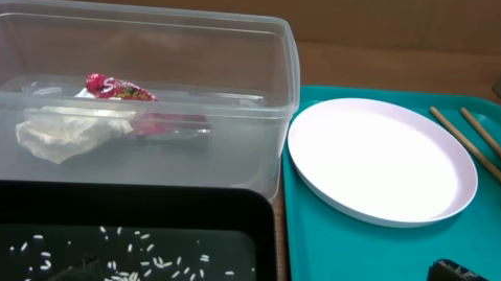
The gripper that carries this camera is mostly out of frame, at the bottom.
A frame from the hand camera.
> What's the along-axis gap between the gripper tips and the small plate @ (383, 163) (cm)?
24.0
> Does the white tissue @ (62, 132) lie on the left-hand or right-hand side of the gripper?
left
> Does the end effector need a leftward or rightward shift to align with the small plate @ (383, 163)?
right
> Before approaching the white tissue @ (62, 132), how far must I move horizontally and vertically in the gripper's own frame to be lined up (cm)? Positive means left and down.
(15.9, 2.9)
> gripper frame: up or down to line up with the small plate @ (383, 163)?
down
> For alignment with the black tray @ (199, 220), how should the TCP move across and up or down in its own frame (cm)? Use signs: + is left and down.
(5.3, 9.5)
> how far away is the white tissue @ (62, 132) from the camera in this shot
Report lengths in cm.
26.3
